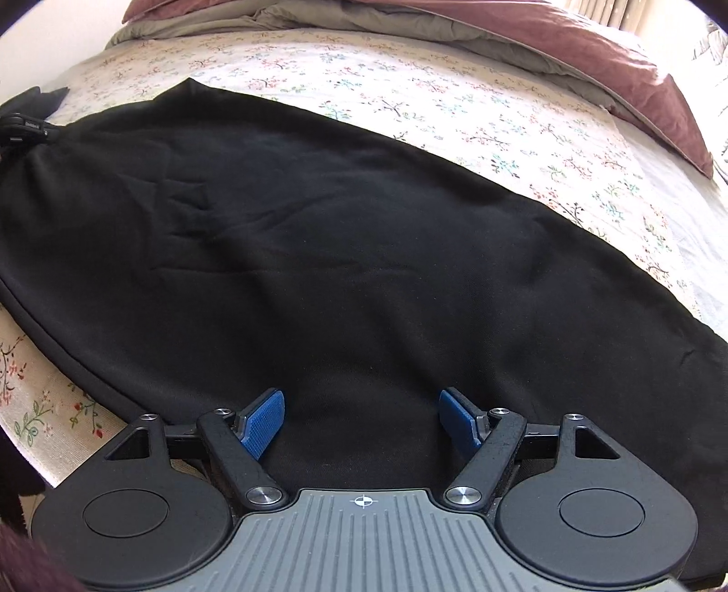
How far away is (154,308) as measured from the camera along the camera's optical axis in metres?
0.149

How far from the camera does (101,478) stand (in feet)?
0.163

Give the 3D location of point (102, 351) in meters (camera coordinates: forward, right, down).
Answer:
(0.129, -0.130, 0.017)

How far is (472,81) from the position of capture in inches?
16.38

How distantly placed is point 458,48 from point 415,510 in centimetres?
80.2

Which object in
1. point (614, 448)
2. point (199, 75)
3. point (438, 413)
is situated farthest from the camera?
point (199, 75)

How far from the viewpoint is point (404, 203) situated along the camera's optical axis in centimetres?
21.5

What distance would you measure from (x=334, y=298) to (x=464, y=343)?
0.071m

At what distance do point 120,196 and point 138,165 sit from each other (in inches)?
1.45

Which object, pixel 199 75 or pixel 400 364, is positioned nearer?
pixel 400 364

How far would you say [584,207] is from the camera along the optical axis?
25.9cm

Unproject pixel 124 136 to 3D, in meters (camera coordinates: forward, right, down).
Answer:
(0.228, -0.231, -0.172)

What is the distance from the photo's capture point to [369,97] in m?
0.320

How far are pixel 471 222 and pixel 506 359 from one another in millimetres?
97

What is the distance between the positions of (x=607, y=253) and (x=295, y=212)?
0.759ft

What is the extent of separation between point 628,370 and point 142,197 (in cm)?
35.6

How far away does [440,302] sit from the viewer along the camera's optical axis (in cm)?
17.9

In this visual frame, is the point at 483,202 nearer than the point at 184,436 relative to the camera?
No

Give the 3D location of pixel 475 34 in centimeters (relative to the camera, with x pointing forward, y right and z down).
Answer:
(49.1, 22.3, -58.3)

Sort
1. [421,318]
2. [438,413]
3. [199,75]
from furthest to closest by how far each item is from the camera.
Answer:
[199,75] → [421,318] → [438,413]

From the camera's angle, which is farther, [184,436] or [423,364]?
[423,364]

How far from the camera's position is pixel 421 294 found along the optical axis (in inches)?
7.10

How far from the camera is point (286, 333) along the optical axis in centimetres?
15.1
